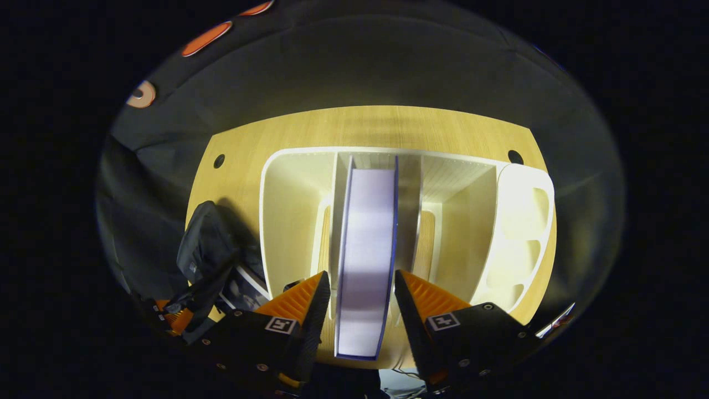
Camera-to-spot at pixel (494, 218) range?
Options: 0.14 meters | 0.07 meters | 0.10 meters | 0.19 meters
0.14 meters
How far away does the spot at pixel (477, 165) sit from the point where this was shot?
Options: 0.53 meters | 0.28 meters | 0.08 meters | 0.15 meters
0.15 meters
Depth estimate for the spot at pixel (230, 153), please.
Options: 0.42 meters | 0.27 meters
0.42 meters
Let me know the depth of the spot at pixel (322, 208).
Options: 0.17 meters | 0.33 meters | 0.65 meters
0.33 meters
What distance separates the spot at pixel (250, 97) from the camera?
Options: 0.27 meters | 0.19 meters
0.27 meters
How far apart, point to point, are the spot at pixel (456, 205) and the spot at pixel (230, 153)?
Options: 1.56 meters | 0.60 meters | 0.37 meters | 0.96 meters
0.60 meters
Checking: how far is the spot at pixel (372, 90) from my camera right now?
Options: 0.16 meters | 0.50 meters | 0.28 meters
0.28 meters
How far away from the viewer does the spot at pixel (456, 205) sit?
Options: 0.16 meters | 0.24 meters
0.24 meters
